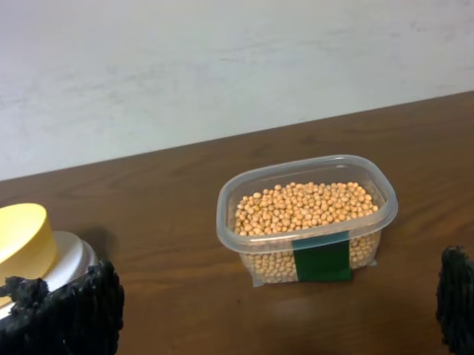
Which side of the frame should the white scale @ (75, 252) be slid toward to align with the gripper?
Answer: right
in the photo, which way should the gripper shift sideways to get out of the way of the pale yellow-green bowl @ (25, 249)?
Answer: right
